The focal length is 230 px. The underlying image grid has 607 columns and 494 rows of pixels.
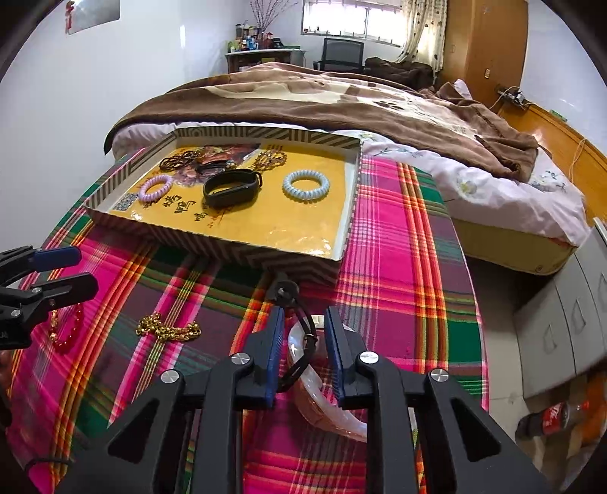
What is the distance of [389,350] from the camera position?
0.490ft

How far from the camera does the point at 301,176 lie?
271mm

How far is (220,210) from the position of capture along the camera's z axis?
0.765ft

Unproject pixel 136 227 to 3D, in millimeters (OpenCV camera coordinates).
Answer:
(-162, -27, 186)

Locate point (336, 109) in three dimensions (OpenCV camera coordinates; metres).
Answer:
(0.114, -0.470, 0.648)

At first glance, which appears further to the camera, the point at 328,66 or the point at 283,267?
the point at 328,66

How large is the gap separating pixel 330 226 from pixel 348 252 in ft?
0.11

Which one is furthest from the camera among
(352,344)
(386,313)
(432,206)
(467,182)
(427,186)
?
(467,182)

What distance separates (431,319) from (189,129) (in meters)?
0.45

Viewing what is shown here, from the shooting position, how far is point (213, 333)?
0.15 m

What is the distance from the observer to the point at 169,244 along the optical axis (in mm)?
196

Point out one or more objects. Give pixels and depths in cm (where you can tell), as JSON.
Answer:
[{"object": "striped tray", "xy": [213, 247], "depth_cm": 17.7}, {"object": "pale bangle", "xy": [295, 355]}, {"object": "black band", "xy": [231, 187]}]

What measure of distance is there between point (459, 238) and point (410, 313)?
0.52m

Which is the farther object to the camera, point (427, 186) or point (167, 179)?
point (427, 186)

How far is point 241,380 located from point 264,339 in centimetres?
2.2

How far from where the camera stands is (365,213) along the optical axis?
0.24m

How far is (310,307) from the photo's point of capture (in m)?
0.17

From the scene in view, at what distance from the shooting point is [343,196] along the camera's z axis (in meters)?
0.26
